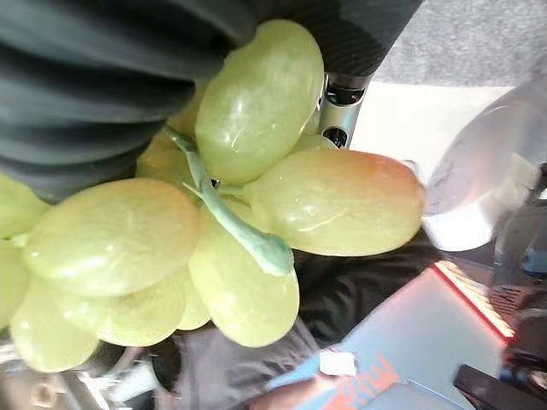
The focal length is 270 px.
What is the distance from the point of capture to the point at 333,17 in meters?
0.073

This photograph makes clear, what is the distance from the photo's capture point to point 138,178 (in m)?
0.065

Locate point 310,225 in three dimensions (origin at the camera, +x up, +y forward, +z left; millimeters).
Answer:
(-2, 67, -13)

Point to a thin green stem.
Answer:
(231, 223)

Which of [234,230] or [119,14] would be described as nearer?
[119,14]

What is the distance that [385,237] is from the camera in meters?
0.068

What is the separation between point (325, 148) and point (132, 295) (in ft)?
0.205

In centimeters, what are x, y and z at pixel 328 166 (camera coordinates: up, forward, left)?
(1.3, 6.8, -1.7)

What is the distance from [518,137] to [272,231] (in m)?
0.203

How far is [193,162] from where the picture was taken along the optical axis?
77mm

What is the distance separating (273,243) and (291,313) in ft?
0.088

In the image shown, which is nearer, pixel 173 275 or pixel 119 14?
pixel 119 14

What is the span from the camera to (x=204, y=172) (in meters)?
0.076

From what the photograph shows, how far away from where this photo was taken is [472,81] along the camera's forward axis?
2.602ft

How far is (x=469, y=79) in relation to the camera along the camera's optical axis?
793mm

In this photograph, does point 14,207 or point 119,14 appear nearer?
point 119,14

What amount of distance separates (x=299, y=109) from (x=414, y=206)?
3.7 centimetres

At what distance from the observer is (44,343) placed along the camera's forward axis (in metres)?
0.055
